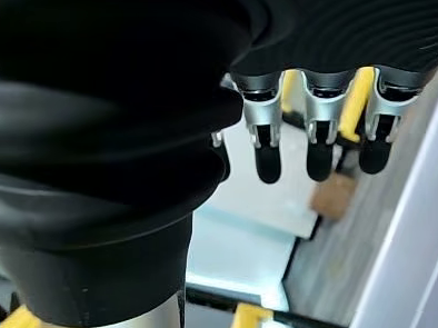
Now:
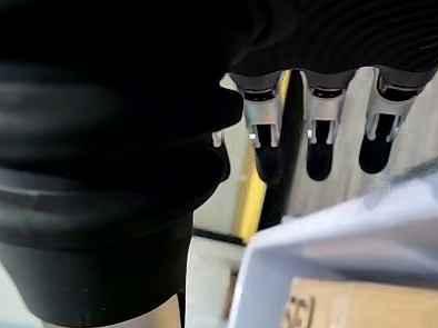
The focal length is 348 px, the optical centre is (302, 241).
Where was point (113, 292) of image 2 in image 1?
on the gripper
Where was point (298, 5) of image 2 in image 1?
on the gripper
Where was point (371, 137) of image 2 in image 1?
on the gripper
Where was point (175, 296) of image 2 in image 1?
on the gripper
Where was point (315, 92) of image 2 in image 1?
on the gripper
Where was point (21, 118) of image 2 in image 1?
on the gripper
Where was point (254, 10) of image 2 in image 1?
on the gripper
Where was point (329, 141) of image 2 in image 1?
on the gripper
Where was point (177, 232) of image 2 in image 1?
on the gripper
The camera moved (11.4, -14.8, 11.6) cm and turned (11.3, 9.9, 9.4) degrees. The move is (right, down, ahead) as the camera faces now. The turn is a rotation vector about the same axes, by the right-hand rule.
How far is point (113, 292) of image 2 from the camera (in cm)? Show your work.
Match in image 1: it moves with the camera, so can't triangulate
Depth ≈ 6.3 cm
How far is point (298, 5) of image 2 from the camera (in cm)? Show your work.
Match in image 1: it moves with the camera, so can't triangulate
Depth ≈ 6.4 cm
